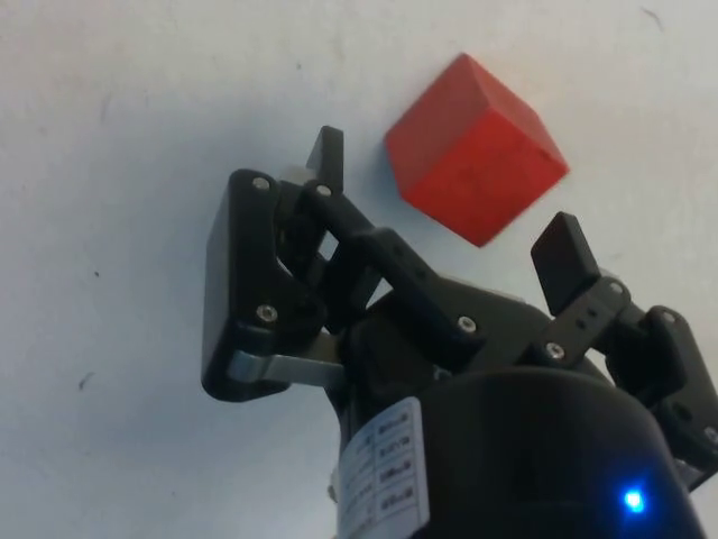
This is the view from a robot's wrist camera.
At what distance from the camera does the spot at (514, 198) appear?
Roughly 0.273 meters.
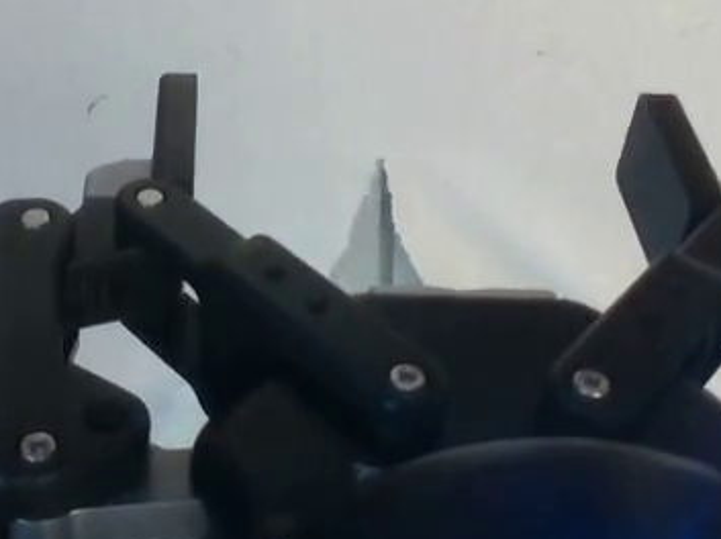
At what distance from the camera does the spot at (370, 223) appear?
Roughly 0.704 meters.
